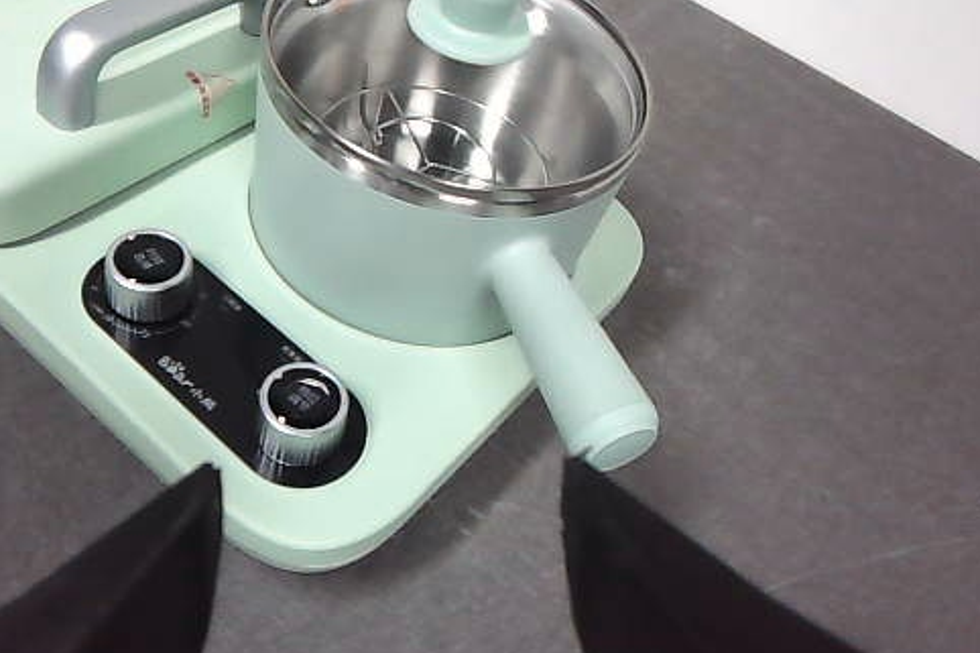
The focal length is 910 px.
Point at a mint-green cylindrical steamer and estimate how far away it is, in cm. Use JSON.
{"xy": [476, 204], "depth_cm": 31.9}
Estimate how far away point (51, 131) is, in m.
0.370
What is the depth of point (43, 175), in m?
0.362
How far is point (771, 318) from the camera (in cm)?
50.4
